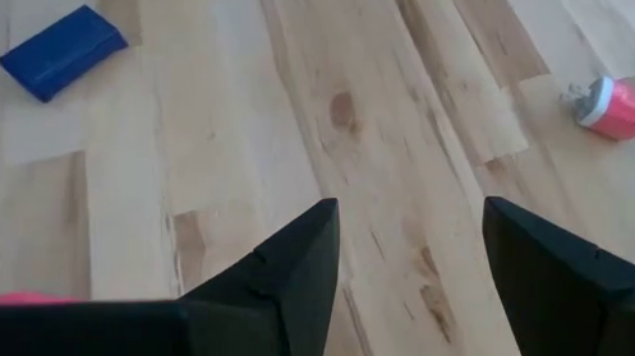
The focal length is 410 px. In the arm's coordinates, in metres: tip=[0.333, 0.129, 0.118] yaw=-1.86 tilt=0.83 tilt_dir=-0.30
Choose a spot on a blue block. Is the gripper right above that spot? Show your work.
Blue block: at (55, 58)
Spot straight below the gripper: (398, 283)
Offset right in the image ≈ -0.212 m
Offset up in the image ≈ 0.128 m
Image right, in the arm's axes = (cos(yaw), sin(yaw)) = (cos(-1.86), sin(-1.86)) = (-0.285, -0.958)
Image up, in the arm's axes = (-sin(yaw), cos(yaw)) = (0.958, -0.285)
Move = offset right × image right + offset up × image up = -0.212 × (-0.285, -0.958) + 0.128 × (0.958, -0.285) = (0.183, 0.167) m
Target = tip + move = (0.333, 0.129) + (0.183, 0.167) = (0.516, 0.296) m
Distance to move = √(0.183² + 0.167²) = 0.248 m
Lined up (within 0.02 m)? 0.248 ≥ 0.02, so no
